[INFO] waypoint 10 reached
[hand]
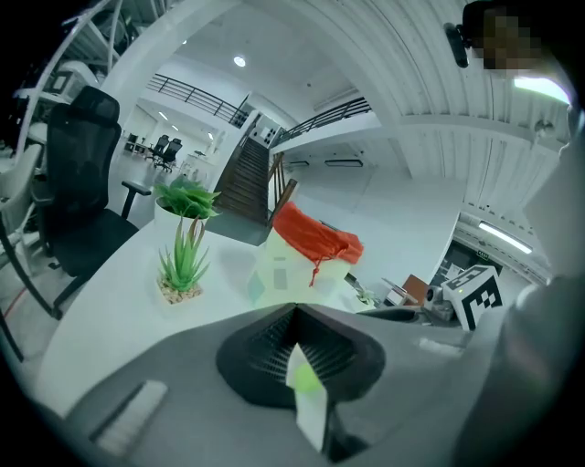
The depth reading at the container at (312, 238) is 19.0 centimeters.
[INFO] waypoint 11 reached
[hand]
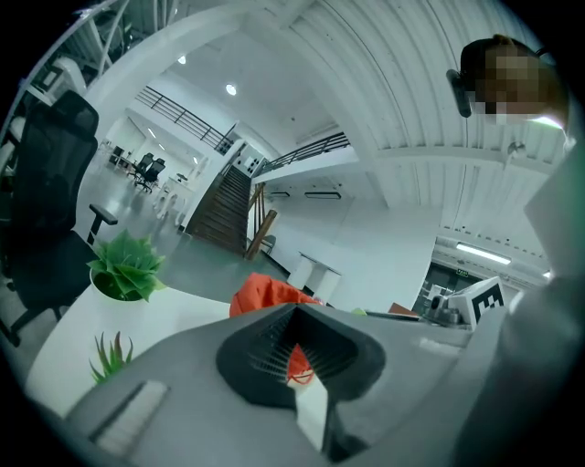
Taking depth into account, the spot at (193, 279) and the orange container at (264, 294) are 151.4 centimeters apart.
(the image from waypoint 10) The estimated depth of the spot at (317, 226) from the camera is 19.1 centimeters.
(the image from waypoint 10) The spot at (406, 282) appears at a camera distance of 171.1 centimeters.
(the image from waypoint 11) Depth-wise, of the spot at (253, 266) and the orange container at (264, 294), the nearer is the orange container at (264, 294).
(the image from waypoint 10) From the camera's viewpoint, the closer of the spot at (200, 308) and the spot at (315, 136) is the spot at (200, 308).
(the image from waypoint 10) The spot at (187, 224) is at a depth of 19.8 centimeters.
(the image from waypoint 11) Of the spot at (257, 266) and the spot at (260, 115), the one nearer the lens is the spot at (257, 266).
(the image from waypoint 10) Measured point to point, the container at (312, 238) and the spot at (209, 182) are 283.0 centimeters apart.
